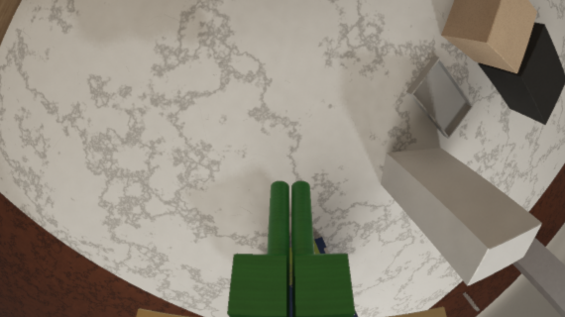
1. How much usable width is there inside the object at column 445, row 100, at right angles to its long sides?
46 mm
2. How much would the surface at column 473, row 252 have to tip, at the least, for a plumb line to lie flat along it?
0 deg
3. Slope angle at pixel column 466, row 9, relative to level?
90 deg
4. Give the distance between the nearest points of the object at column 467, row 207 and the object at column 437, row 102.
15 mm
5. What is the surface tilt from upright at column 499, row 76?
0 deg
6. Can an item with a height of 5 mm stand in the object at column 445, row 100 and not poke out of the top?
Yes
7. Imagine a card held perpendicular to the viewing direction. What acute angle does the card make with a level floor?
28 deg
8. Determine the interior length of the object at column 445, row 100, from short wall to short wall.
78 mm
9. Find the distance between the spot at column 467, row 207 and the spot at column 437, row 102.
127 mm
